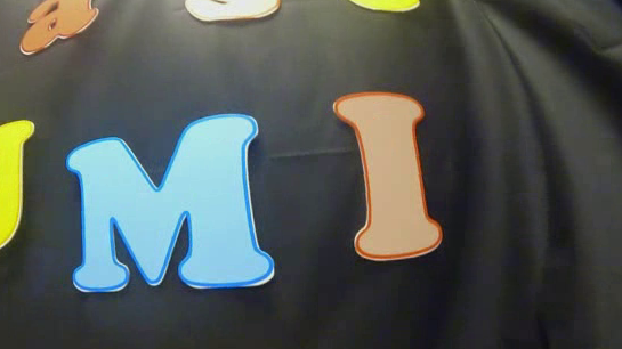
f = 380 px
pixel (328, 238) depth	54 centimetres
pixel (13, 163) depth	52 centimetres
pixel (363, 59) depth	64 centimetres
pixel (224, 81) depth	60 centimetres
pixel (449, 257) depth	56 centimetres
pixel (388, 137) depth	59 centimetres
